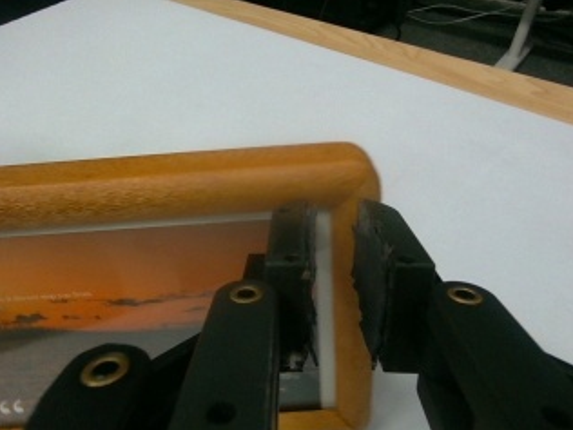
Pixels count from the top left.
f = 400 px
Estimate how far point (126, 349) lies from point (566, 258) in the physical scene. Give it in centimetres. Round it.
Answer:
24 centimetres
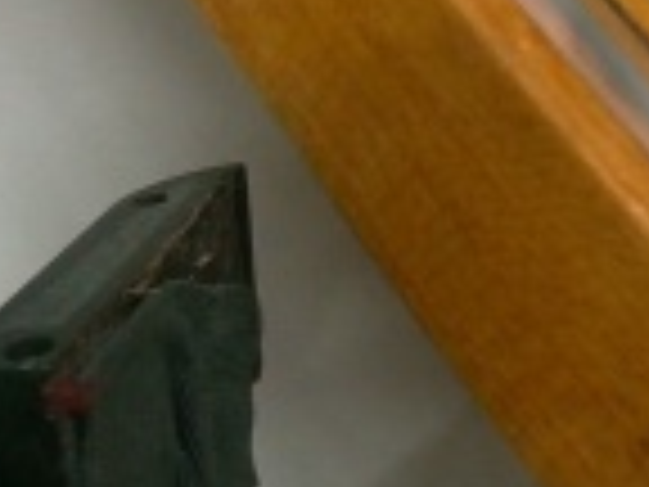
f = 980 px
Estimate how far point (308, 372) lies from point (525, 137) in the physical scene. Give it in centimetres. Round it.
Answer:
7 centimetres
